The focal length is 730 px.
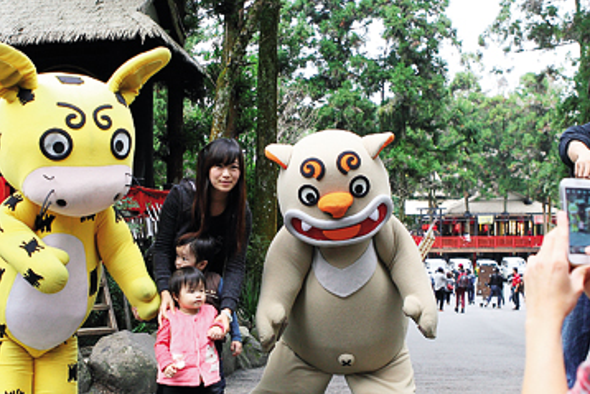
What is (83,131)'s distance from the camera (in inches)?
146

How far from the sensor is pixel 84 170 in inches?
146

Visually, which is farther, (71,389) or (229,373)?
(229,373)

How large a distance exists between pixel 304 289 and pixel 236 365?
10.3ft

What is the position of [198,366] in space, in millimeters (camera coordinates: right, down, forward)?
(-489, 861, 3686)

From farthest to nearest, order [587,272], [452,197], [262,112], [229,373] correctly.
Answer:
[452,197]
[262,112]
[229,373]
[587,272]

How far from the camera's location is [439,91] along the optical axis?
2641 cm

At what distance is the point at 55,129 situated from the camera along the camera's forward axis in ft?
12.1

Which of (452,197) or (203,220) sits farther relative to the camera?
(452,197)

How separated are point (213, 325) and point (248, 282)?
480cm

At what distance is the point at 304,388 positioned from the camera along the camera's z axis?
171 inches

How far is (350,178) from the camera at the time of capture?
4.05 meters

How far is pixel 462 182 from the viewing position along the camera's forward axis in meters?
33.6

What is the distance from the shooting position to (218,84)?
373 inches

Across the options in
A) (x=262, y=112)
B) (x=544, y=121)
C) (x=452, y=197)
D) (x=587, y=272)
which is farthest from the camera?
(x=452, y=197)

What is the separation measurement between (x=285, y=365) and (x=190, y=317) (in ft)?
2.80

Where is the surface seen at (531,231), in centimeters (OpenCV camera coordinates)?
(1288, 190, 4033)

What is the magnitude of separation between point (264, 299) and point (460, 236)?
37306mm

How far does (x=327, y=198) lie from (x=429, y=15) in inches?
945

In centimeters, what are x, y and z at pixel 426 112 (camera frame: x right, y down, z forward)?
(465, -298, 2628)

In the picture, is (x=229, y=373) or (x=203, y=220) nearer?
(x=203, y=220)

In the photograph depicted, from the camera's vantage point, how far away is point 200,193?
408 cm

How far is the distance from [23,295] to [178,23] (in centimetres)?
980
